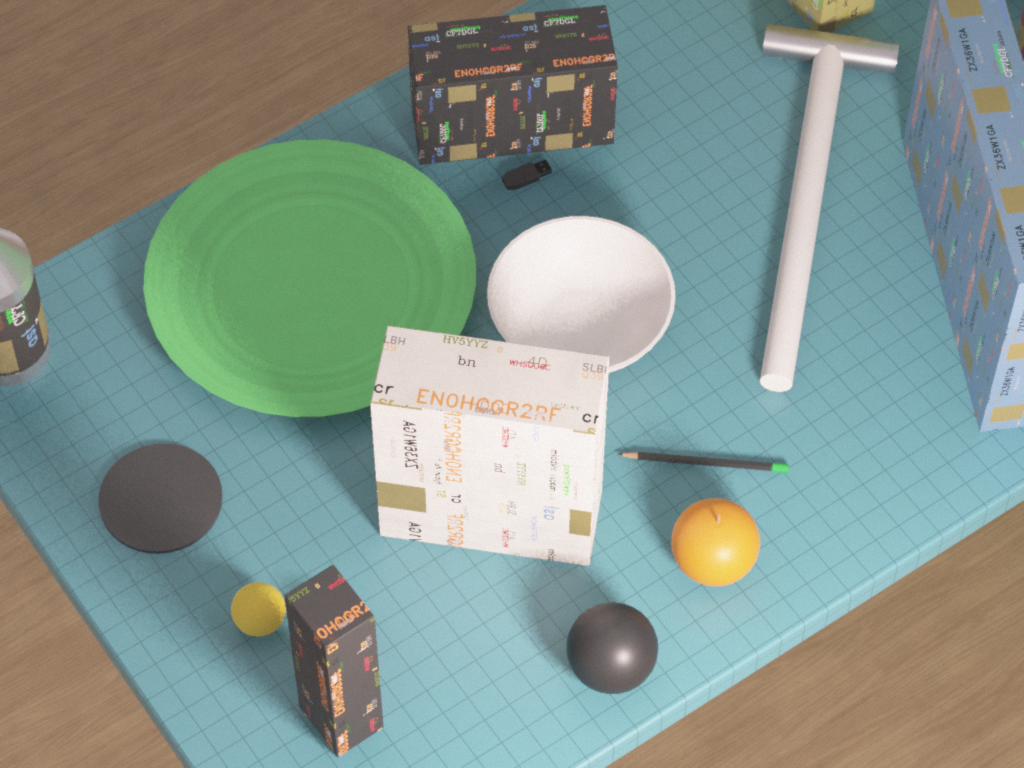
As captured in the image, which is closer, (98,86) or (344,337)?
(344,337)

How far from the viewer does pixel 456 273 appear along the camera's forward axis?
2.361m

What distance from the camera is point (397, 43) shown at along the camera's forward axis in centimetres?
369.7

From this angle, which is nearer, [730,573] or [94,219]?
[730,573]

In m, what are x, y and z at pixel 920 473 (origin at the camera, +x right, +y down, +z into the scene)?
(0.311, 0.068, 2.287)

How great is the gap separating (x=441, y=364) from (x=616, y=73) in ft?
1.218

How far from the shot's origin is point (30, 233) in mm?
3548

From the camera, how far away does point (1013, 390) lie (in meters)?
2.258

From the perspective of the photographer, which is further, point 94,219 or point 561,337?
point 94,219

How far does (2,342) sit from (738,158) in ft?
2.013

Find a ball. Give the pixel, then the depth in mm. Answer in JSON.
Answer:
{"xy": [258, 609], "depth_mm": 2183}

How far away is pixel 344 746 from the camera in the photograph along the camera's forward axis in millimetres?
2155

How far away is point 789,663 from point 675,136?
37.97 inches

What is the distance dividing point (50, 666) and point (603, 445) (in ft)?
3.995

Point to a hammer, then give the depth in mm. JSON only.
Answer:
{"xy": [809, 176], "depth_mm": 2401}

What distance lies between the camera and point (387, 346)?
6.941 ft

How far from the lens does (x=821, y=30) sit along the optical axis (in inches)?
98.32

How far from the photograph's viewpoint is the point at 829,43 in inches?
97.24

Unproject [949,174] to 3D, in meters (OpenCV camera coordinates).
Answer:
(0.335, -0.160, 2.298)
